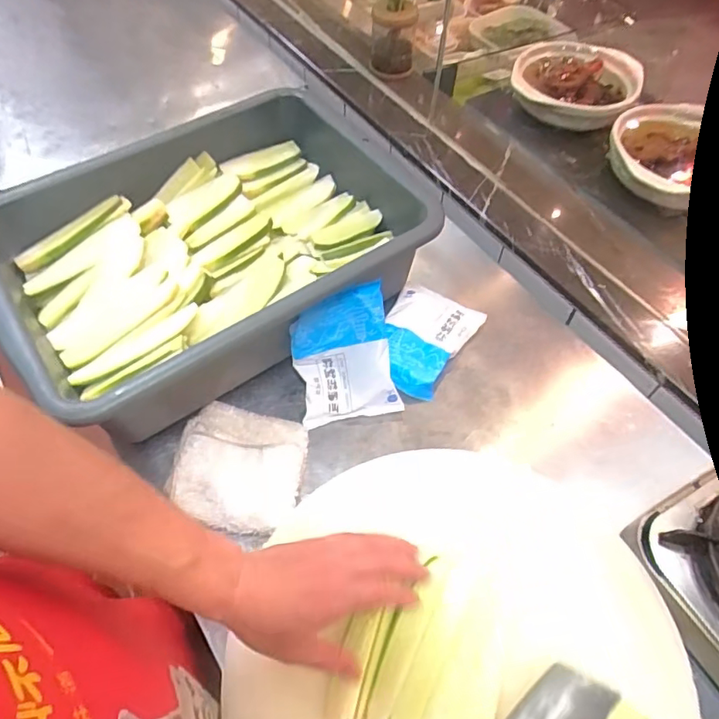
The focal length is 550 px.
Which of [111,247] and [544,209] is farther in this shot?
[544,209]

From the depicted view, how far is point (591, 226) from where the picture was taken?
35.45 inches

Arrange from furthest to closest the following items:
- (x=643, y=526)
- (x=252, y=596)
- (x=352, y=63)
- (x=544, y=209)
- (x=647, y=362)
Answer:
(x=352, y=63) > (x=544, y=209) > (x=647, y=362) > (x=643, y=526) > (x=252, y=596)

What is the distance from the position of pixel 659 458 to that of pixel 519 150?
0.662m

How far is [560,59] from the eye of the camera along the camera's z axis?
1149mm

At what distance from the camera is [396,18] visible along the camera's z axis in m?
1.068

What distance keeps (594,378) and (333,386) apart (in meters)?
0.368

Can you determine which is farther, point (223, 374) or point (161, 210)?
point (161, 210)

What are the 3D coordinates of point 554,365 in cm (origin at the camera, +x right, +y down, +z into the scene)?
(27.4, 0.8, 77.0)

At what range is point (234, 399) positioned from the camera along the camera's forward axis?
27.61 inches

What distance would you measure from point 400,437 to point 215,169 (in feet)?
1.578

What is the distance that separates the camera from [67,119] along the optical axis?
40.69 inches

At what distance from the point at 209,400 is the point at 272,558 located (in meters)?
0.285

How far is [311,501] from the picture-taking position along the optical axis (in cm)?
58.7

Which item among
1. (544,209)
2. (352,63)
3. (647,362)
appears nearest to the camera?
(647,362)

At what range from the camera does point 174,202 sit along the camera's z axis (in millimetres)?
787

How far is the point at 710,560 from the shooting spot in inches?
21.96

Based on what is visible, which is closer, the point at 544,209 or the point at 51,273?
the point at 51,273

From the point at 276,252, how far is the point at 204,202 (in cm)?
14.4

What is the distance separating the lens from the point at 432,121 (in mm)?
1037

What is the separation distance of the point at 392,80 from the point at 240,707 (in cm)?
111.4

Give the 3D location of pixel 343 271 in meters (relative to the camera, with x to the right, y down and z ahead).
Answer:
(-0.018, -0.102, 0.638)

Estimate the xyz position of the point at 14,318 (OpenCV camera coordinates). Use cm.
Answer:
(-37.3, -4.5, 59.3)
